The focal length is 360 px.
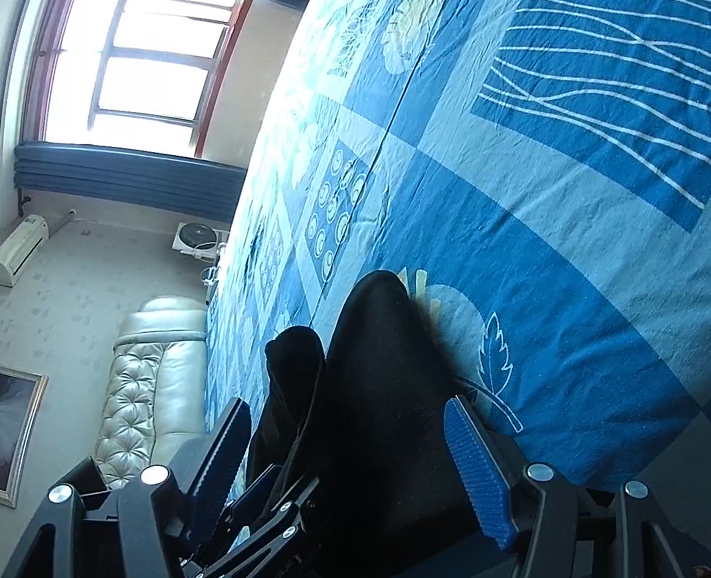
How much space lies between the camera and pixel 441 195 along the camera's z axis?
0.217 meters

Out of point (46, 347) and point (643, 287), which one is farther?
point (46, 347)

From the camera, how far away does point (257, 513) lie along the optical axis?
0.631 feet

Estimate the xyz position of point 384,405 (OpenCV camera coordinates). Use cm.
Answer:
(1.6, 6.3, 18.5)

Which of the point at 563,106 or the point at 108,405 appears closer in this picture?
the point at 563,106

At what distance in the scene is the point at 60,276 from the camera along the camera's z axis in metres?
2.106

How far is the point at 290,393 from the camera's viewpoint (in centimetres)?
21.3

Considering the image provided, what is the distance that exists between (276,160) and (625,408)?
0.910m

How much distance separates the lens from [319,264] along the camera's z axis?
15.96 inches

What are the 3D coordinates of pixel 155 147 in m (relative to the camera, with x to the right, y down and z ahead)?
(-1.835, -1.342, 2.735)

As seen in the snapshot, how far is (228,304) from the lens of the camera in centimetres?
127.3

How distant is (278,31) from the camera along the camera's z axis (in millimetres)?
2366

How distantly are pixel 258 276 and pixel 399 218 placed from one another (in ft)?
1.886

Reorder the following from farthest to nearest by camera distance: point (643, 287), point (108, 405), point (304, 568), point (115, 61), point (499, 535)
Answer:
point (115, 61)
point (108, 405)
point (304, 568)
point (643, 287)
point (499, 535)

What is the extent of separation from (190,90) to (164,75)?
0.308m

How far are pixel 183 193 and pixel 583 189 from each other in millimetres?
3249

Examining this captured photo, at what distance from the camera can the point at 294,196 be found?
1.956 feet

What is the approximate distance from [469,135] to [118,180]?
331.6cm

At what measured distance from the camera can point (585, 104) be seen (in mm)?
121

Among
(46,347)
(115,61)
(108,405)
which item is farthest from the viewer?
(115,61)

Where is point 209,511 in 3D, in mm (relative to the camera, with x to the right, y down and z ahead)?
(-38, 57, 73)

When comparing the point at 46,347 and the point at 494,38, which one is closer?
the point at 494,38

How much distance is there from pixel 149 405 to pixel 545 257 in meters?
1.752
